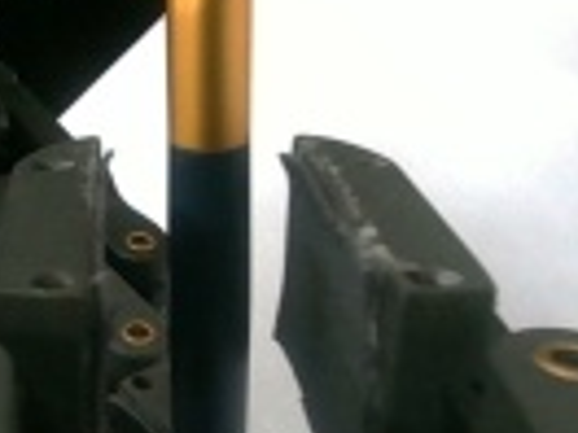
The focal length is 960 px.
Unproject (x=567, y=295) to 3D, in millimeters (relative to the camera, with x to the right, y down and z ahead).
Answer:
(62, 18, 231)

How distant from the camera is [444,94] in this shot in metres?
0.31

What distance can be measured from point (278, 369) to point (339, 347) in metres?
0.18

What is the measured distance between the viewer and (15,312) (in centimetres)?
7.8

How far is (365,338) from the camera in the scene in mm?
83

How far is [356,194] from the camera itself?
0.10m

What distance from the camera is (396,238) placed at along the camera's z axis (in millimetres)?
87

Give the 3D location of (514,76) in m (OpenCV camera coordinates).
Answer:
(0.065, -0.041, 0.297)

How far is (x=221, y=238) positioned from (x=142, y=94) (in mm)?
345

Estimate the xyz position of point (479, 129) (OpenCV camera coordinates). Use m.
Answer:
(0.053, -0.025, 0.289)

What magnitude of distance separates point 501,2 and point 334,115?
64 mm

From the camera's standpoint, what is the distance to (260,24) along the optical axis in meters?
0.41

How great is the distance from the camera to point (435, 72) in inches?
12.69

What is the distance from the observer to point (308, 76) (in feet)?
1.20

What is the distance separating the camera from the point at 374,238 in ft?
0.28
